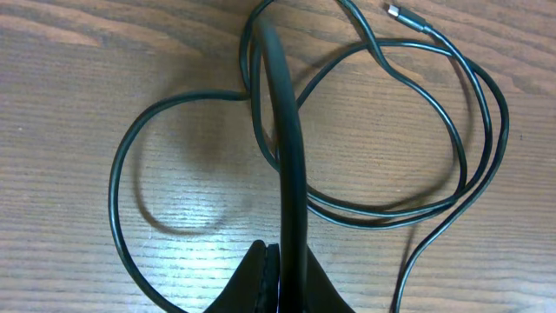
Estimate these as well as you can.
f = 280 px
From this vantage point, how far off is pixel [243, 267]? 73 mm
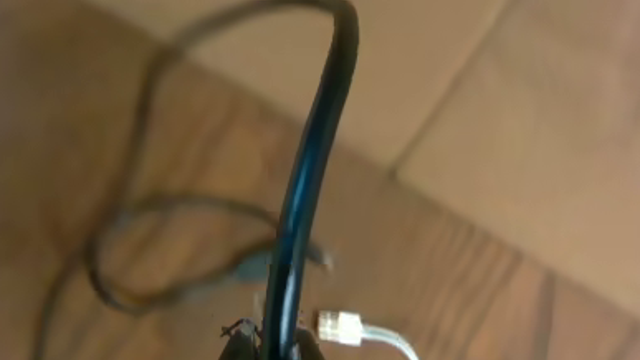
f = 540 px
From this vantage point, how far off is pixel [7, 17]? 377 mm
